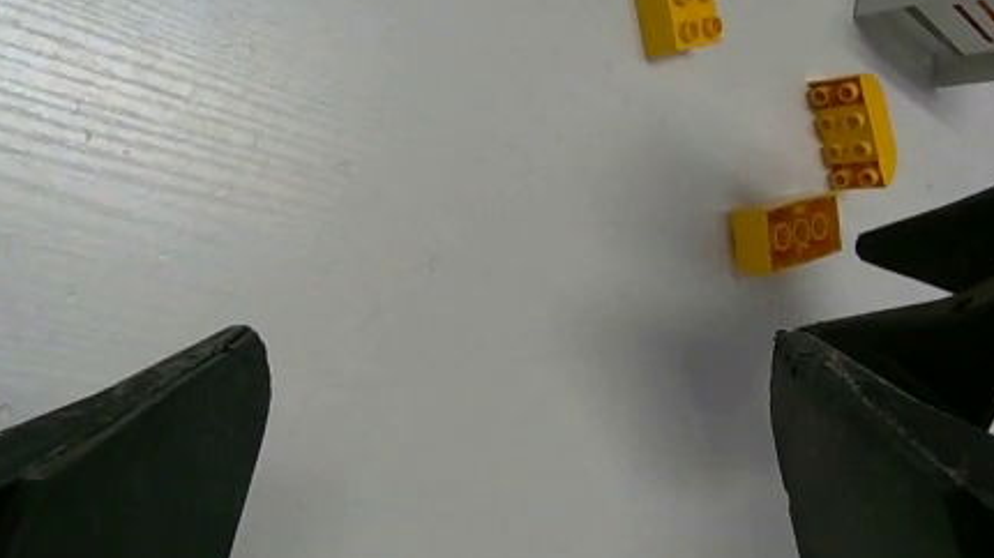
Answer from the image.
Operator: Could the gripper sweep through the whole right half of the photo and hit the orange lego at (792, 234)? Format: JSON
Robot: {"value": "yes"}
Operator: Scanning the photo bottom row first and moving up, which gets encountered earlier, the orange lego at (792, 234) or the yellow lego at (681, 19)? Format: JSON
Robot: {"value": "the orange lego"}
